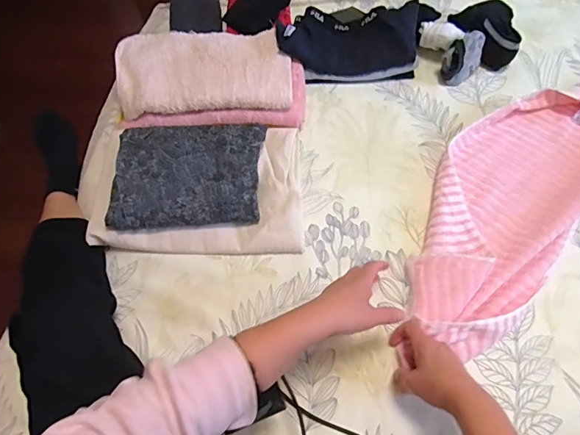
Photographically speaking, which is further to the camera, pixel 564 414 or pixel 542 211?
pixel 542 211

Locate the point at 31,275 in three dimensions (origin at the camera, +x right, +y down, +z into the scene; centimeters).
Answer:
(-38.6, 8.6, 61.7)

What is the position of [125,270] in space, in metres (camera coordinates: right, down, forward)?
(-0.257, 0.082, 0.652)

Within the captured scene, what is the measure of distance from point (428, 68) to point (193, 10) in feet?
1.676

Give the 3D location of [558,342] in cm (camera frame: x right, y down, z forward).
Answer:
(35.5, 16.5, 58.7)

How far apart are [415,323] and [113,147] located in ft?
1.773

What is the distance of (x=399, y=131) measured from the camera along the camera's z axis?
777mm

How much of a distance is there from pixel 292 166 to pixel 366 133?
0.530 ft

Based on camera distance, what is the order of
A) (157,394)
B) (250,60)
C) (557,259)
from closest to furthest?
(157,394) → (557,259) → (250,60)

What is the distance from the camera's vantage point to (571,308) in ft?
2.004

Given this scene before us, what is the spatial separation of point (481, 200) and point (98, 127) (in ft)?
2.391

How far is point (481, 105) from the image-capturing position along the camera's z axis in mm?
803

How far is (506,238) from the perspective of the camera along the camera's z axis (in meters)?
0.652

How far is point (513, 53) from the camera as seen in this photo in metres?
0.813

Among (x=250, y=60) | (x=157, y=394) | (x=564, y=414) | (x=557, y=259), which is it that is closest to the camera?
(x=157, y=394)

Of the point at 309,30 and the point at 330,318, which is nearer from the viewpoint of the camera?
the point at 330,318

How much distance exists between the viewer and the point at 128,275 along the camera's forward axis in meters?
0.650

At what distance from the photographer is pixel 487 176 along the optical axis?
71.6 cm

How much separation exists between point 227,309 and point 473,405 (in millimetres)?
329

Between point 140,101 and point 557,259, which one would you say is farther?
point 140,101

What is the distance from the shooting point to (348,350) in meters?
0.584

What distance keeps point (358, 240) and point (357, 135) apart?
0.220m

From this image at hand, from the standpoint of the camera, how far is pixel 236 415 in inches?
15.87
